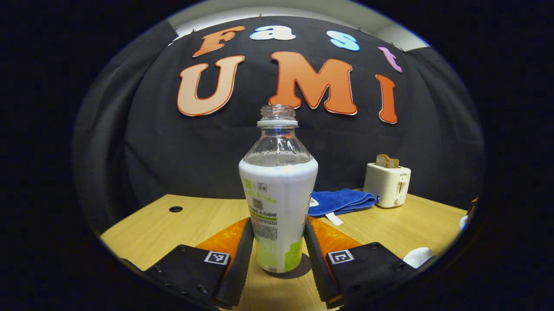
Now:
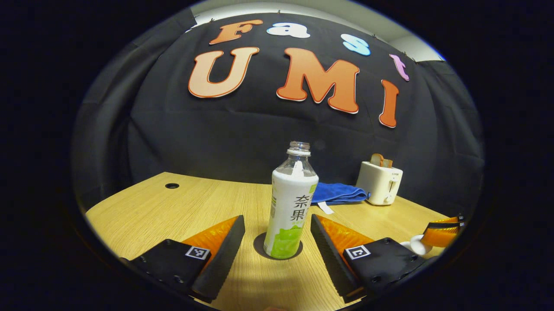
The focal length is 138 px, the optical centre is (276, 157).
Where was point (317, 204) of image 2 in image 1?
[324, 215]
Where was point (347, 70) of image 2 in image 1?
[339, 69]
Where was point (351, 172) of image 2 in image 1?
[357, 176]
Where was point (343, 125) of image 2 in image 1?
[343, 129]
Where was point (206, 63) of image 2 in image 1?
[192, 78]
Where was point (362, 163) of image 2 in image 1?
[368, 166]
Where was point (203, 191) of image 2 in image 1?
[207, 213]
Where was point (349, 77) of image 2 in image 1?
[342, 76]
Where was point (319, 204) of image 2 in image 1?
[327, 216]
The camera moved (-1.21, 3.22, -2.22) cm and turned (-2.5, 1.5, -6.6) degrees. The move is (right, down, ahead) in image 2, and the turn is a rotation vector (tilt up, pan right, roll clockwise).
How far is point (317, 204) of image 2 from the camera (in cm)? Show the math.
Same point in image 1: (324, 215)
Lens distortion: too large to triangulate
Estimated depth ≈ 39.9 cm
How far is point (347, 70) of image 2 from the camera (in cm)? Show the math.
Same point in image 1: (339, 69)
Lens distortion: too large to triangulate
Estimated depth ≈ 43.5 cm
